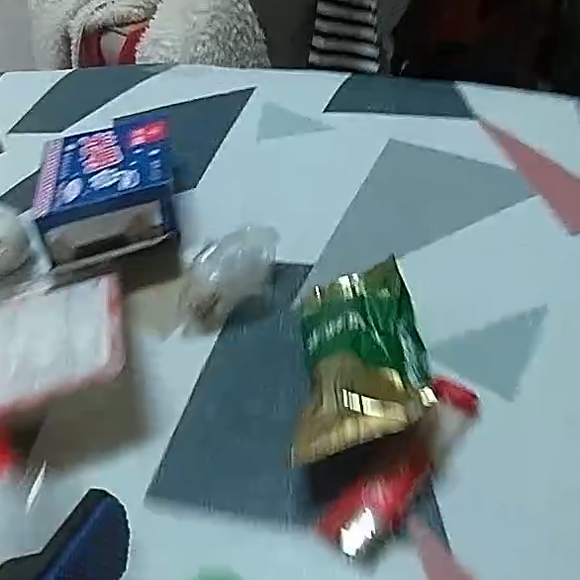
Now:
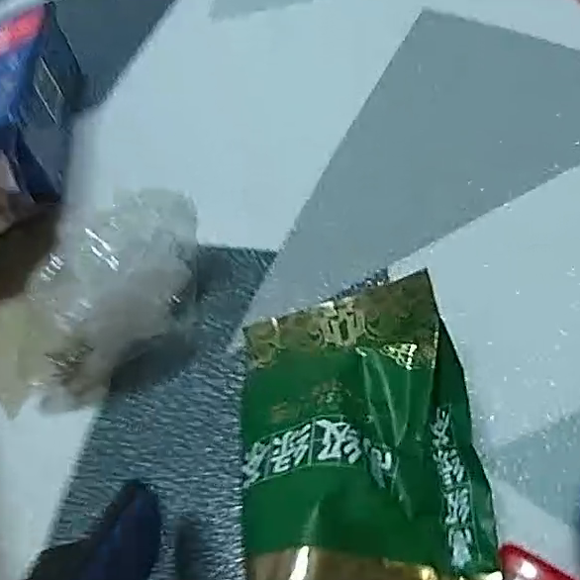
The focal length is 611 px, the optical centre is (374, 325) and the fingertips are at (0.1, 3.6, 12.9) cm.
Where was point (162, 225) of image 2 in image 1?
[259, 241]
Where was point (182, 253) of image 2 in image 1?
[267, 258]
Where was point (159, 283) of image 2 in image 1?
[259, 268]
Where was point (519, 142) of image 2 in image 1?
[443, 212]
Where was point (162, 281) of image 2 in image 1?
[260, 267]
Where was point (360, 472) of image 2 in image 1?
[366, 336]
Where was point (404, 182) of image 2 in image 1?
[380, 233]
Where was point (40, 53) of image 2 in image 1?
[167, 148]
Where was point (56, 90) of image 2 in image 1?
[170, 172]
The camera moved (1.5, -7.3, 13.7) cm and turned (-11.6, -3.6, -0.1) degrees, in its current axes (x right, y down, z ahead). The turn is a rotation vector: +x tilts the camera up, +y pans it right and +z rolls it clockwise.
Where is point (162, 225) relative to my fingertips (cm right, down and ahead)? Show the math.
Same point in image 1: (259, 241)
Lens distortion: significant, but it mostly cancels in the depth
Corrected for the turn = (259, 241) rotated by (11.6, 3.6, 0.1) degrees = (294, 111)
Parallax in x = 294 - 162 = 132 px
Pixels from centre = 294 - 374 = -80 px
Depth = (focal length * move right - pixels from centre * move ahead) / parallax = (611 * 1.5 - (-80) * 13.7) / 132 = (916.5 - (-1096)) / 132 = 2012.5 / 132 = 15.2 cm
Right of the camera ~ -5.6 cm
Down from the camera ~ -2.7 cm
Offset = (right, down, depth) - fingertips = (-5.6, -2.7, 15.2) - (0.1, 3.6, 12.9) = (-5.7, -6.3, 2.3) cm
Would the fingertips close on that exact spot? no
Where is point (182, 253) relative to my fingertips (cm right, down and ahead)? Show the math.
Same point in image 1: (267, 258)
Lens distortion: small
Corrected for the turn = (267, 258) rotated by (11.6, 3.6, 0.1) degrees = (303, 129)
Parallax in y = 129 - 253 = -124 px
Pixels from centre = 129 - 325 = -196 px
Depth = (focal length * move down - pixels from centre * move ahead) / parallax = (611 * (-7.3) - (-196) * 13.7) / (-124) = (-4460.3 - (-2685.2)) / (-124) = -1775.1 / (-124) = 14.3 cm
Right of the camera ~ -4.7 cm
Down from the camera ~ -1.8 cm
Offset = (right, down, depth) - fingertips = (-4.7, -1.8, 14.3) - (0.1, 3.6, 12.9) = (-4.8, -5.4, 1.4) cm
Would the fingertips close on that exact spot? no
